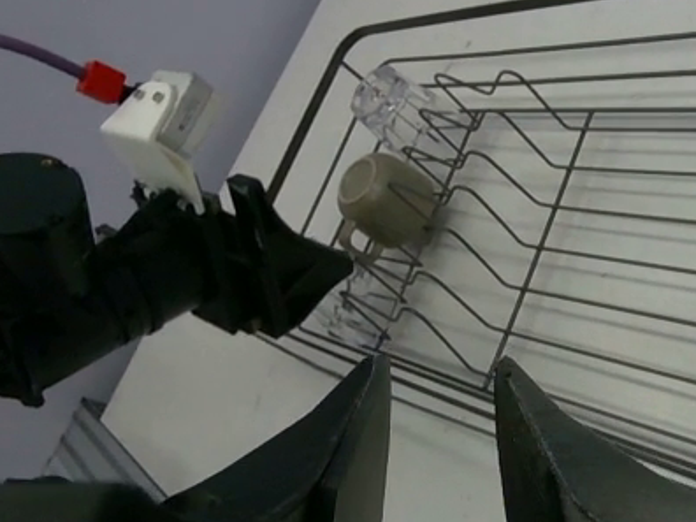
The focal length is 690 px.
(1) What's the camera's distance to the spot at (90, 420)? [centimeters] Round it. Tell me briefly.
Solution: The depth of the spot at (90, 420) is 84 centimeters.
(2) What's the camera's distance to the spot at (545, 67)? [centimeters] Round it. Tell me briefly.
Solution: The depth of the spot at (545, 67) is 54 centimeters.
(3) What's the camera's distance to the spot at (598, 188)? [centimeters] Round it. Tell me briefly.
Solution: The depth of the spot at (598, 188) is 46 centimeters.
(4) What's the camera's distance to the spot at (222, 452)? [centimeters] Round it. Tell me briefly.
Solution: The depth of the spot at (222, 452) is 65 centimeters.
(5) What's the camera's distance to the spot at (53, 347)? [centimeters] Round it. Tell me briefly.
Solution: The depth of the spot at (53, 347) is 36 centimeters.
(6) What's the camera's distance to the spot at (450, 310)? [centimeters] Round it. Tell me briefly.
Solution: The depth of the spot at (450, 310) is 51 centimeters.
